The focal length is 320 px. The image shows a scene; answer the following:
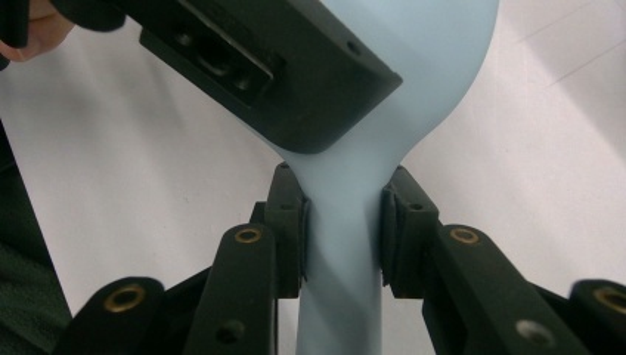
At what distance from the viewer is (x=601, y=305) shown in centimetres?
5.5

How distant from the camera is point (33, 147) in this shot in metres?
0.168

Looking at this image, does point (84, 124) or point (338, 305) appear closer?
point (338, 305)

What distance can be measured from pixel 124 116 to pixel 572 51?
0.835 feet

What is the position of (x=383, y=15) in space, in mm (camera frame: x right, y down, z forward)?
(16, -37, 73)

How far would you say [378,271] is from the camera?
9.3 cm

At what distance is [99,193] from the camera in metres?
0.163

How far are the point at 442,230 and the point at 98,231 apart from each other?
16.0 centimetres

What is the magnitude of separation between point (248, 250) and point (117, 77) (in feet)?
0.535

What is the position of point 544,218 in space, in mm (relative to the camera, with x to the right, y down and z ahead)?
(116, 20, 160)

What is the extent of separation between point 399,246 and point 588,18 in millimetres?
211

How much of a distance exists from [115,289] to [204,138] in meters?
0.119

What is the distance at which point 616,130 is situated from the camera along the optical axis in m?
0.171

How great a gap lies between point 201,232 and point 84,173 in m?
0.070

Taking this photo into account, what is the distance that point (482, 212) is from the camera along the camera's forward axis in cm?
16.0

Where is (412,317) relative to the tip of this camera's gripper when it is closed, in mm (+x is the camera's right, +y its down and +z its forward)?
(38, 58, 36)

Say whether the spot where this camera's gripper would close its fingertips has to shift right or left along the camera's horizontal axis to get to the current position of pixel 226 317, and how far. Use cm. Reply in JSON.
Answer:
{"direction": "left", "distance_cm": 2.2}

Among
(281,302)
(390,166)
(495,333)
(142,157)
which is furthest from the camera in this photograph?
(142,157)

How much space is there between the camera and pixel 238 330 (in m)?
0.049

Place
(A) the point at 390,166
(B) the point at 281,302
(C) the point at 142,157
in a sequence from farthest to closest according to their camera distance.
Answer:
1. (C) the point at 142,157
2. (B) the point at 281,302
3. (A) the point at 390,166

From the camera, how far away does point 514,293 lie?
55 mm

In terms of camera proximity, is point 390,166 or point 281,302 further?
point 281,302

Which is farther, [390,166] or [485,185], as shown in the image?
[485,185]

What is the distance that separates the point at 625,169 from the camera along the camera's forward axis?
0.544 feet

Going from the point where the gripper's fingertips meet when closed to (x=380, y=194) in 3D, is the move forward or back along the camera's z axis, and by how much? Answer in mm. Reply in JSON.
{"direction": "back", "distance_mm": 23}

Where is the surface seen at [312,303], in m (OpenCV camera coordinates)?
(0.000, 0.036, 0.092)

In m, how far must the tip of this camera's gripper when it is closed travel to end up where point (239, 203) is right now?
0.067
